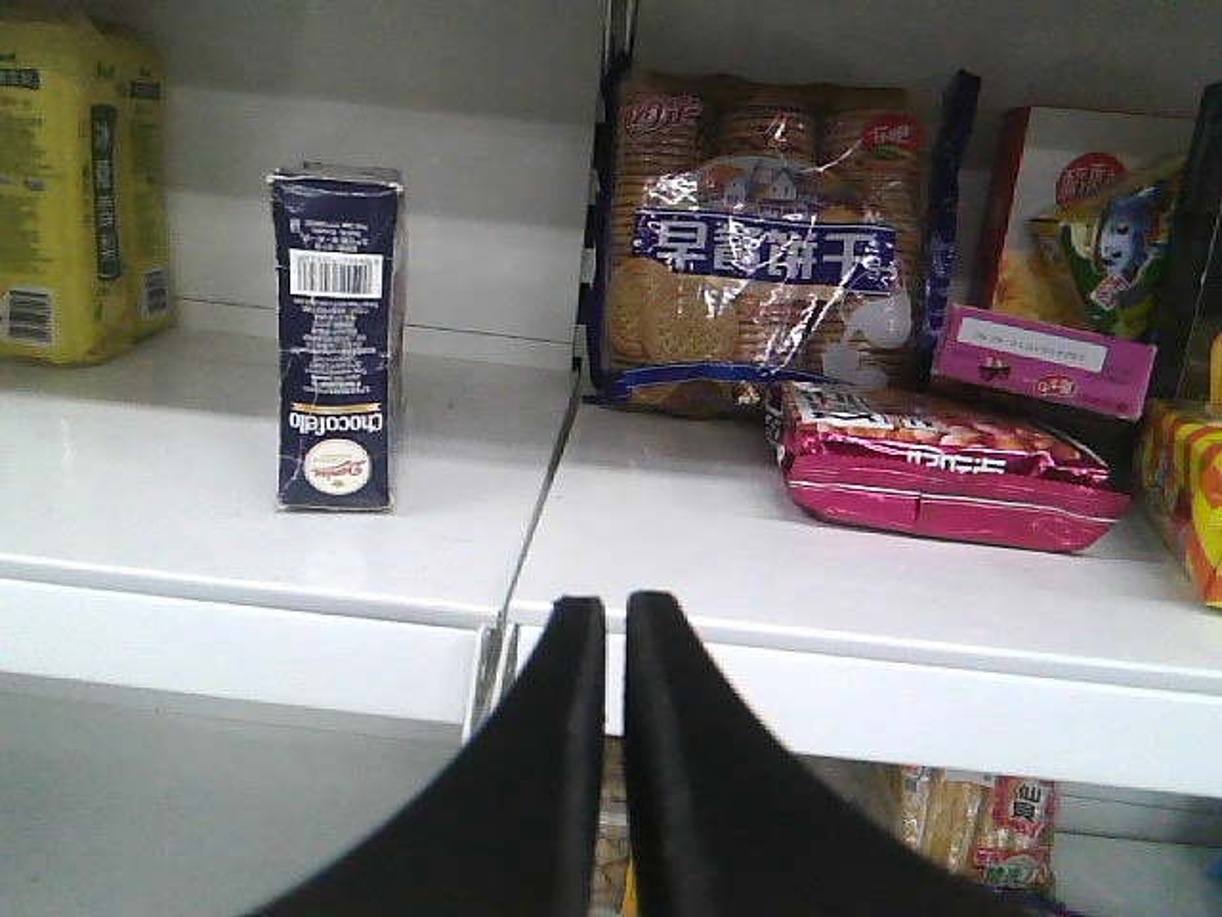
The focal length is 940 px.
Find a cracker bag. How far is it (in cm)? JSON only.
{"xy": [766, 249], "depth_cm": 50.5}
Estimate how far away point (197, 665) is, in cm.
29.7
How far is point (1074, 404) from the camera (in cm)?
40.8
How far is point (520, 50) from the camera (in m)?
0.567
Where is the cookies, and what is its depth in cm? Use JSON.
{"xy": [338, 342], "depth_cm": 33.4}
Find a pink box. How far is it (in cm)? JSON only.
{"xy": [1051, 354], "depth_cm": 41.2}
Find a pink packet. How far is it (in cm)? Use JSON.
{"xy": [938, 469], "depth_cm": 35.8}
